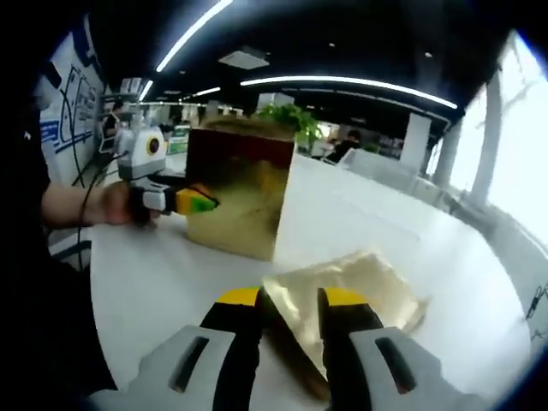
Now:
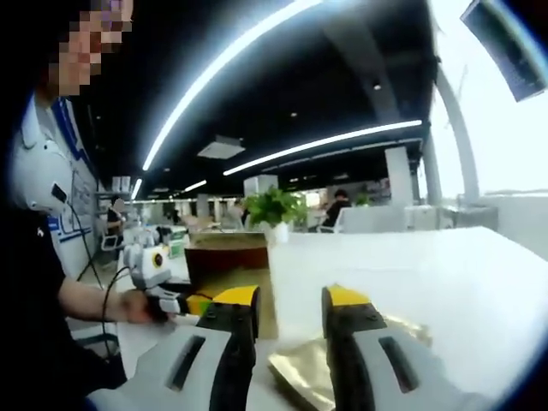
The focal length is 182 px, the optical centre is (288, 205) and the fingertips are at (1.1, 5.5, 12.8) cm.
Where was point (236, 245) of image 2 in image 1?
[255, 133]
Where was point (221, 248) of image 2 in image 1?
[236, 132]
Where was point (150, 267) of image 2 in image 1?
[142, 153]
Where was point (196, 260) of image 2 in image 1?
[201, 145]
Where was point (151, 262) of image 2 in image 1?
[144, 147]
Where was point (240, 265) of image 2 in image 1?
[255, 158]
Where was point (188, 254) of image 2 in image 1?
[192, 137]
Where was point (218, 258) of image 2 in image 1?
[231, 143]
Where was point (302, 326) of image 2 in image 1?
[300, 255]
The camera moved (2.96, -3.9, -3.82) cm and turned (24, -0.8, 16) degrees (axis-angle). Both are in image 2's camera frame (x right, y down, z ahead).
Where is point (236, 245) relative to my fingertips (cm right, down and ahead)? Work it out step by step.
Same point in image 1: (255, 133)
Lens distortion: too large to triangulate
Depth ≈ 22.7 cm
Right of the camera ≈ -6.7 cm
Down from the camera ≈ 5.1 cm
From the fingertips = (right, down, depth) - fingertips = (-6.7, 5.1, 22.7) - (1.1, 5.5, 12.8) = (-7.8, -0.4, 9.9) cm
Between the fingers? no
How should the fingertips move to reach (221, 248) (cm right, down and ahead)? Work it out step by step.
Same point in image 1: (236, 132)
Lens distortion: too large to triangulate
Depth ≈ 22.3 cm
Right of the camera ≈ -8.8 cm
Down from the camera ≈ 5.6 cm
From the fingertips = (right, down, depth) - fingertips = (-8.8, 5.6, 22.3) - (1.1, 5.5, 12.8) = (-9.9, 0.1, 9.5) cm
Between the fingers? no
